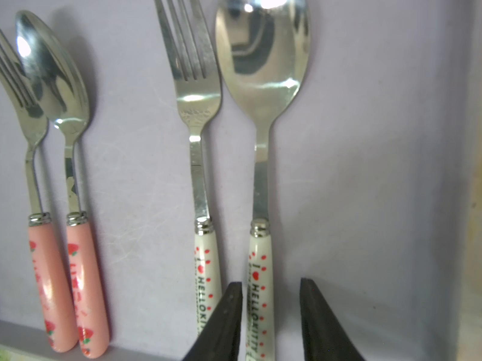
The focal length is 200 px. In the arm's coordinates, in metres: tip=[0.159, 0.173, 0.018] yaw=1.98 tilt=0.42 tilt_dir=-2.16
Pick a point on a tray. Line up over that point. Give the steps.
Tray: at (371, 159)
Going straight down, the gripper lands at: (270, 291)
Error right in the picture ≈ 0.041 m
Error up in the picture ≈ 0.059 m
Picture right, in the arm's axes = (cos(yaw), sin(yaw)) = (cos(1.98), sin(1.98)) = (-0.398, 0.917)
Picture up, in the arm's axes = (-sin(yaw), cos(yaw)) = (-0.917, -0.398)
Move = error right × picture right + error up × picture up = 0.041 × (-0.398, 0.917) + 0.059 × (-0.917, -0.398) = (-0.070, 0.014) m
Target = tip + move = (0.159, 0.173) + (-0.070, 0.014) = (0.089, 0.187) m
Length of the move = √((-0.070)² + 0.014²) = 0.071 m
Lined up to begin with (within 0.02 m)? 0.071 ≥ 0.02, so no
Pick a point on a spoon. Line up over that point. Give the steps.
Spoon: at (49, 66)
Going straight down, the gripper lands at: (270, 291)
Error right in the picture ≈ -0.106 m
Error up in the picture ≈ 0.098 m
Picture right, in the arm's axes = (cos(yaw), sin(yaw)) = (cos(1.98), sin(1.98)) = (-0.398, 0.917)
Picture up, in the arm's axes = (-sin(yaw), cos(yaw)) = (-0.917, -0.398)
Move = error right × picture right + error up × picture up = -0.106 × (-0.398, 0.917) + 0.098 × (-0.917, -0.398) = (-0.048, -0.136) m
Target = tip + move = (0.159, 0.173) + (-0.048, -0.136) = (0.111, 0.037) m
Length of the move = √((-0.048)² + (-0.136)²) = 0.144 m
Lined up to begin with (within 0.02 m)? 0.144 ≥ 0.02, so no
